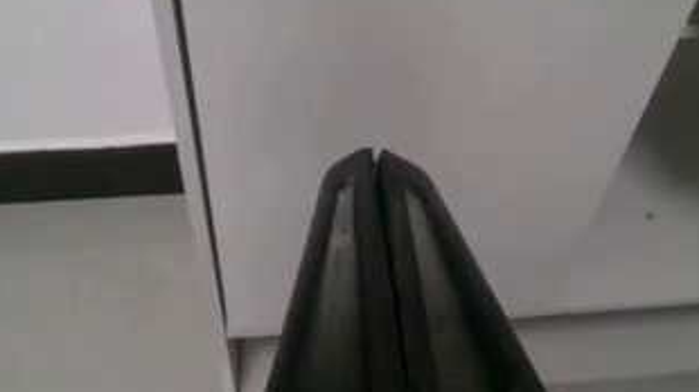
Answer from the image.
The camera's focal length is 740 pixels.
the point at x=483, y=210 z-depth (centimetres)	40.8
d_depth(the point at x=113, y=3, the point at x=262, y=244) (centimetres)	14.3
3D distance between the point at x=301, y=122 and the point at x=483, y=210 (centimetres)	12.6
